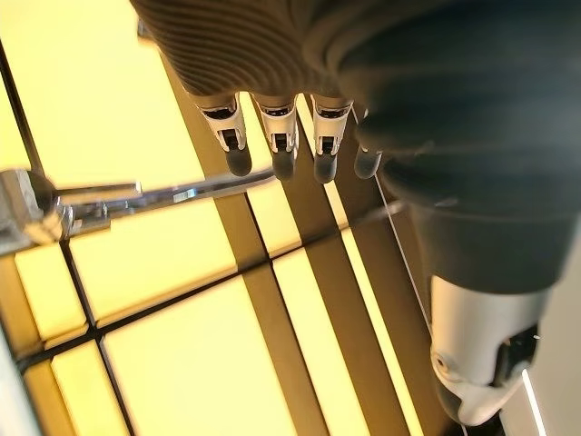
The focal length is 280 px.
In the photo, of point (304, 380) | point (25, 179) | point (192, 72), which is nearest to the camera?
point (192, 72)

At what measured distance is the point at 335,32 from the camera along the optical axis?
0.176ft

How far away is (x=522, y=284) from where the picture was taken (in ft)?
0.207

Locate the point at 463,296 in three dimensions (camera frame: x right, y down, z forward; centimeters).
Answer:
(4.1, 1.5, 7.0)

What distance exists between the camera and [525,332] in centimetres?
7.1

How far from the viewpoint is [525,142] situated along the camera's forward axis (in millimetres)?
50

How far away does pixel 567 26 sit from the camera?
41 mm

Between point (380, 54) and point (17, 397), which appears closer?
point (380, 54)

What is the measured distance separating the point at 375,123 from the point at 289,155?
0.122 meters

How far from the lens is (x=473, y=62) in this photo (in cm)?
4.5

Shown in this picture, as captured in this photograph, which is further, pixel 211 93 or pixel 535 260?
pixel 211 93

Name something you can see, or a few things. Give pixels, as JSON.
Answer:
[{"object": "chrome tap", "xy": [136, 194]}]

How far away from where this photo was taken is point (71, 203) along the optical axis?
9.79 inches

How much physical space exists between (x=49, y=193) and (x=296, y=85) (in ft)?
0.795

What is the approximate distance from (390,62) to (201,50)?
4.8 cm

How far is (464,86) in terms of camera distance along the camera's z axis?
48 mm

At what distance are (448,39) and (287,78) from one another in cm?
4.2

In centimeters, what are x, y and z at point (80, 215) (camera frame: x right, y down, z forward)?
(-20.0, -1.7, 26.3)
